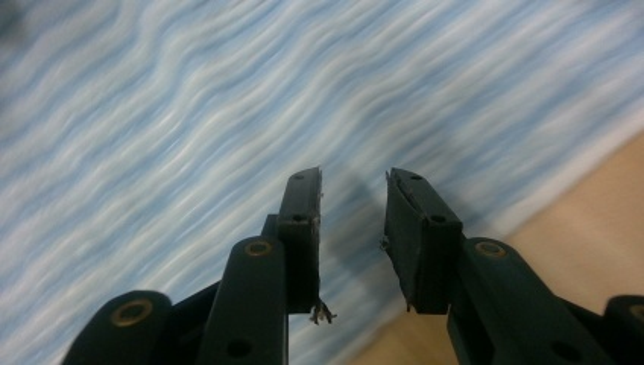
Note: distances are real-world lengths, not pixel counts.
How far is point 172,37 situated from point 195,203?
3.26 inches

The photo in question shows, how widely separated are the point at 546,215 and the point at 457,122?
0.160 ft

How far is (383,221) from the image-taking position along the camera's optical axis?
0.134 metres

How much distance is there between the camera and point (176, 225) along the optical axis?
14.5 cm

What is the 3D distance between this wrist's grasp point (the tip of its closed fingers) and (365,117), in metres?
0.045

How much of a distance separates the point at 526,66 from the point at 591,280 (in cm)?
8.7

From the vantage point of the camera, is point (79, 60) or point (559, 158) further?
point (79, 60)

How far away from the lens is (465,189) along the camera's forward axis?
0.431 feet

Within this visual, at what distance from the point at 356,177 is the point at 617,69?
0.112 meters

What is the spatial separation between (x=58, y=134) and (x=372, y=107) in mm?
152

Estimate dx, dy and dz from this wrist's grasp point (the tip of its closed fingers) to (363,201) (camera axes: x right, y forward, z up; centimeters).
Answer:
(0.9, 2.4, -0.1)

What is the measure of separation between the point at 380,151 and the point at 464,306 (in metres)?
0.078

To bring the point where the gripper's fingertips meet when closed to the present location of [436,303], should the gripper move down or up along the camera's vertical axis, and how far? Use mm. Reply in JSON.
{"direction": "down", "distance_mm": 23}

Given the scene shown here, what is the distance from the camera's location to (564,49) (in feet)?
0.443

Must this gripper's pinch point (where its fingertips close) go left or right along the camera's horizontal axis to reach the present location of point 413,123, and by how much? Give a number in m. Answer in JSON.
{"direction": "right", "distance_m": 0.030}

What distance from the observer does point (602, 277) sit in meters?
0.120

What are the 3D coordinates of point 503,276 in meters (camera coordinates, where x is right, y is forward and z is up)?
(0.035, 0.062, -0.018)

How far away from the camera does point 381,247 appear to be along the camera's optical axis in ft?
0.428

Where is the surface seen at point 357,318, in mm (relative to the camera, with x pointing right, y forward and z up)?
(14, 129, -53)

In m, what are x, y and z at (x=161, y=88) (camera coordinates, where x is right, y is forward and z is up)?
(-0.076, 0.156, 0.044)

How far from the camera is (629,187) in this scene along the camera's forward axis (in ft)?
0.406

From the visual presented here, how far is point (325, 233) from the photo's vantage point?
0.136 meters

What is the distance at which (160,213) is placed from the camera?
147 millimetres

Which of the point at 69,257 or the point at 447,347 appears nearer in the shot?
the point at 447,347
